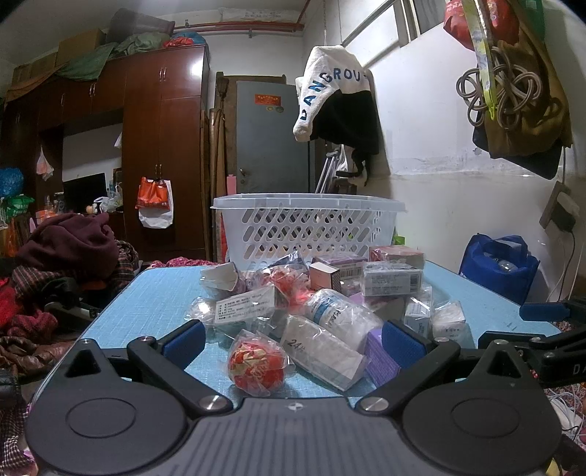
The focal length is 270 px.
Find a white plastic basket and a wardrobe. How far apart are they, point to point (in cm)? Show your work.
White plastic basket: at (311, 227), depth ≈ 37.4 cm
Wardrobe: at (161, 147), depth ≈ 209.0 cm
Offset in the image plane ≈ 154.2 cm
Depth offset = 209.0 − 37.4 = 171.6 cm
Distance = √(offset in the image plane² + depth offset²) = √(154.2² + 171.6²) = 230.7 cm
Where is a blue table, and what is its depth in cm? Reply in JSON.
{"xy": [154, 293], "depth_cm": 35.9}
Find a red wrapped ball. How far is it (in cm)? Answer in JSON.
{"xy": [256, 366], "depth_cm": 17.6}
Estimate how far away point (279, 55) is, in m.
2.507
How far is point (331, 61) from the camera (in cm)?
118.4
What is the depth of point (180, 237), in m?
2.328
